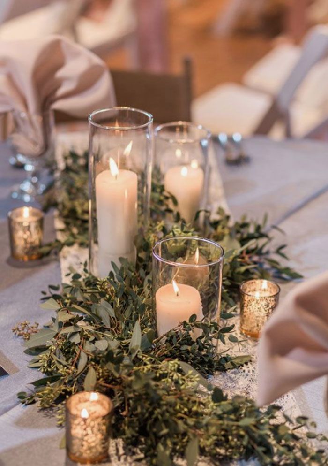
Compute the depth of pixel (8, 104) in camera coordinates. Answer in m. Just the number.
1.90
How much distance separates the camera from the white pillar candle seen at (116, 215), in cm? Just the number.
162
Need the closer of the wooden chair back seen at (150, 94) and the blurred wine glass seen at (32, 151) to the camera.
blurred wine glass
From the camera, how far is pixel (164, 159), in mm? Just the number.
1863
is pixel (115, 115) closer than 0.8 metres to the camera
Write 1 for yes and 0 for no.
0
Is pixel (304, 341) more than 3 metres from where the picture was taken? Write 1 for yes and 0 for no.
0
